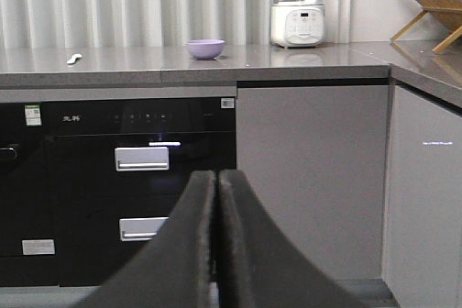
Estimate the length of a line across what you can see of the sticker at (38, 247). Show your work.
True size ≈ 10.1 cm
Edge pixels: (22, 247), (54, 247)
Size in the image = 54 − 22 = 32 px
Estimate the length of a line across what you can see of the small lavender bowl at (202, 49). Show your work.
True size ≈ 11.3 cm
Edge pixels: (188, 49), (222, 49)
Size in the image = 222 − 188 = 34 px
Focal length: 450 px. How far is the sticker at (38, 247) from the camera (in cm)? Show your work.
Depth = focal length × true size / size in the image = 450 × 10.1 / 32 = 142.0 cm
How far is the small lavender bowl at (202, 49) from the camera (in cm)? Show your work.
Depth = focal length × true size / size in the image = 450 × 11.3 / 34 = 149.6 cm
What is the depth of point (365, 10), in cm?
184.6
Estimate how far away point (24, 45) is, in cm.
201.5
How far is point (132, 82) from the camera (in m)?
1.36
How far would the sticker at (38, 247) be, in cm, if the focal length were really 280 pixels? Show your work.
Depth = focal length × true size / size in the image = 280 × 10.1 / 32 = 88.4 cm
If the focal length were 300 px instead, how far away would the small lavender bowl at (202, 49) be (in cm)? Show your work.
Depth = focal length × true size / size in the image = 300 × 11.3 / 34 = 99.7 cm
